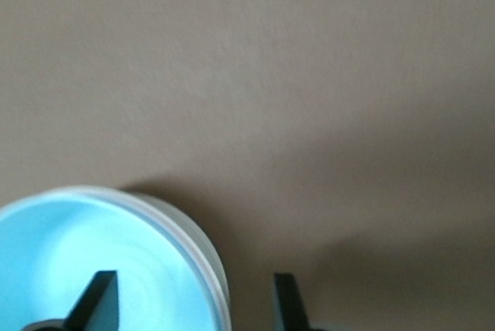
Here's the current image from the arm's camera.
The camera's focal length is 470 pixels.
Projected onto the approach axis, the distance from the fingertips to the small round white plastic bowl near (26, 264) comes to 5.4 centimetres.
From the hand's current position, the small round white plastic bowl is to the left.
